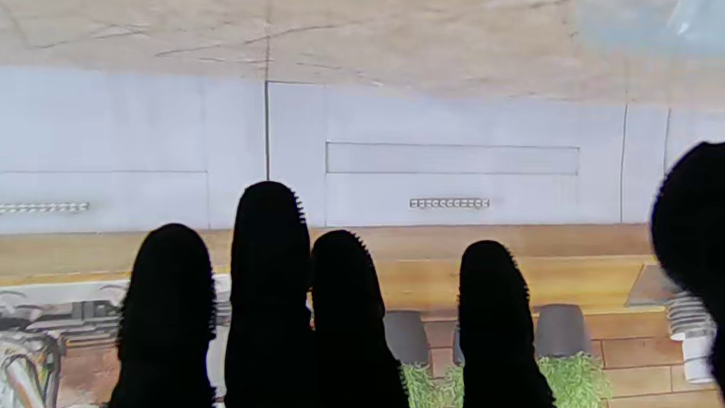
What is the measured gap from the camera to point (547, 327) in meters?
0.480

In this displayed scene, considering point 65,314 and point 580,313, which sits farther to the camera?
point 580,313

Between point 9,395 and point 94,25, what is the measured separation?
30.4 centimetres

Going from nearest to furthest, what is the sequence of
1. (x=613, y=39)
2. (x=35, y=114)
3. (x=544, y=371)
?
(x=613, y=39)
(x=35, y=114)
(x=544, y=371)

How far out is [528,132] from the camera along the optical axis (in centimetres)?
47.8

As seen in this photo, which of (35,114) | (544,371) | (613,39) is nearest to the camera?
(613,39)

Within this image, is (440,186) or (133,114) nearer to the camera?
(133,114)

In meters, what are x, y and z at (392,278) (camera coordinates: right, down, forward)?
(0.028, 0.070, 0.468)

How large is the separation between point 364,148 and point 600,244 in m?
0.257

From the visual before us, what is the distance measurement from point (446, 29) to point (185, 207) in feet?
0.889

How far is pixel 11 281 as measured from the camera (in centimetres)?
40.0

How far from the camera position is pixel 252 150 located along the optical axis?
437mm

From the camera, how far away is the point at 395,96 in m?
0.450

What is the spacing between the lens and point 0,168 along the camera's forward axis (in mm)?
396

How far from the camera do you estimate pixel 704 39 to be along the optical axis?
0.885ft

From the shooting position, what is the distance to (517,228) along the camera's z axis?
0.487 meters

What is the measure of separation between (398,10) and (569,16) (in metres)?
0.084

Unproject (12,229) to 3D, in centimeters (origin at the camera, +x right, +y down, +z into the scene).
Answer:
(-27.6, 2.0, 40.3)

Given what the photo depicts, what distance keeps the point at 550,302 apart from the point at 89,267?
416 mm

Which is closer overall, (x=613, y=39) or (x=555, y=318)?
(x=613, y=39)

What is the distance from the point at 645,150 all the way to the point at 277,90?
366 mm

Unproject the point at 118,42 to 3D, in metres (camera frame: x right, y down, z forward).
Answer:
(-0.148, -0.098, 0.313)

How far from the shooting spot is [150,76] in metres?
0.412
